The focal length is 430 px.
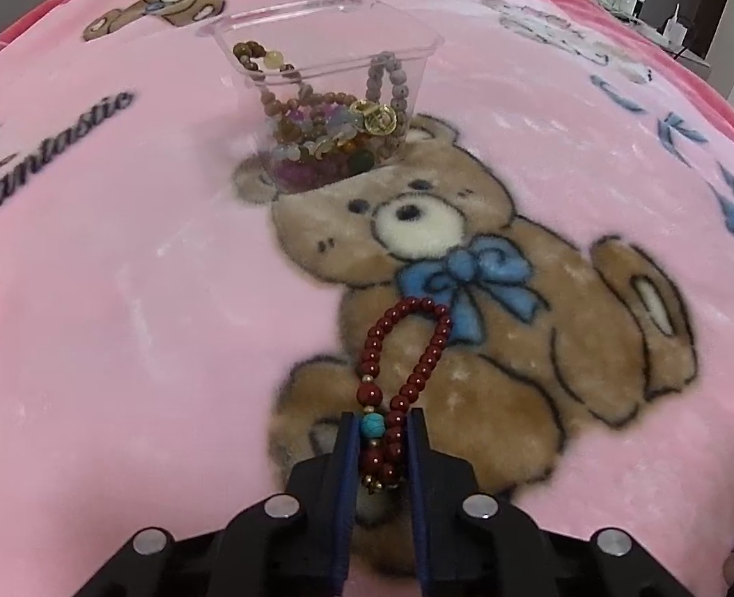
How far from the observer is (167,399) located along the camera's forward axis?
0.431ft

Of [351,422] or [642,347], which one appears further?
[642,347]

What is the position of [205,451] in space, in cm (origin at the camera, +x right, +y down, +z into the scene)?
(-5.1, 4.7, 12.1)

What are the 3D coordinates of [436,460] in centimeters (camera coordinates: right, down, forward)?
(1.6, 3.8, 9.4)

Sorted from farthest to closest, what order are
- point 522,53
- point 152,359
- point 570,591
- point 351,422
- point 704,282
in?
point 522,53 → point 704,282 → point 152,359 → point 351,422 → point 570,591

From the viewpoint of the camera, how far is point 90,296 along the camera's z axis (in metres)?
0.157

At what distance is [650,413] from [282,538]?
14.3cm

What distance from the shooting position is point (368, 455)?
11.8 centimetres

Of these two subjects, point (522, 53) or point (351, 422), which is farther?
point (522, 53)

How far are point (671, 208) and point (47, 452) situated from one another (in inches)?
13.26

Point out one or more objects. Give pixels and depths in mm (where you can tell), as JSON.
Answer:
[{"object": "pink blanket", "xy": [80, 309], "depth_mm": 152}, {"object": "clear plastic cup", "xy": [323, 86]}, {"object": "red bead bracelet", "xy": [404, 358]}]

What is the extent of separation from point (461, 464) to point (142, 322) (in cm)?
12.8

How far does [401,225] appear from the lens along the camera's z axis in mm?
187

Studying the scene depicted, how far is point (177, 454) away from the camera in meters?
0.120

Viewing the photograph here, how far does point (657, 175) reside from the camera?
23.2 cm

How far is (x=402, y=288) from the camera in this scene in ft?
0.542

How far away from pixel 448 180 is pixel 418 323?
90 mm

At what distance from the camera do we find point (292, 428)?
127 millimetres
